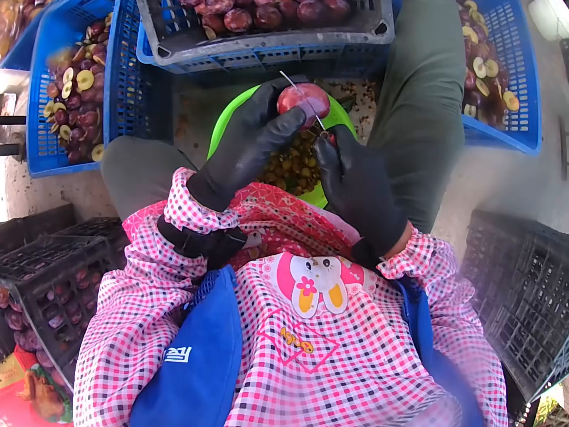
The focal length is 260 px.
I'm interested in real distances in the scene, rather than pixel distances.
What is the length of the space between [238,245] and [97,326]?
20.5cm

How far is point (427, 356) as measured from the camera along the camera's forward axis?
0.179 meters

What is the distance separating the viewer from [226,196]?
289 mm

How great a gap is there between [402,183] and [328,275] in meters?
0.146

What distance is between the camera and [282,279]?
0.275m

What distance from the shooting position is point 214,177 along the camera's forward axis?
0.261 meters

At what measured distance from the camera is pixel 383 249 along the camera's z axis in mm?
279

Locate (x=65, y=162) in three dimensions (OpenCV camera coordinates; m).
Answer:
(-0.678, -0.163, 0.568)

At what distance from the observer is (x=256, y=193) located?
17.41 inches

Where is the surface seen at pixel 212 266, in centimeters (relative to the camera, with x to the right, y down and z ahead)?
(-9.7, 7.1, 33.0)

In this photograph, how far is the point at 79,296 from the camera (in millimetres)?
392

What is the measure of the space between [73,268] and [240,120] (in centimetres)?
46.3

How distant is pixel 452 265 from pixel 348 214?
0.173 meters

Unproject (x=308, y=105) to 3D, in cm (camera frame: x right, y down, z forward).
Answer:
(2.5, -10.6, 23.6)

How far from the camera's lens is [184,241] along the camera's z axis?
28.3 centimetres

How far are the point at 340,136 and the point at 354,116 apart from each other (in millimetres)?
465

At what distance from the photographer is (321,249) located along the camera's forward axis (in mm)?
346

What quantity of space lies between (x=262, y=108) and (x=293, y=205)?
0.211m
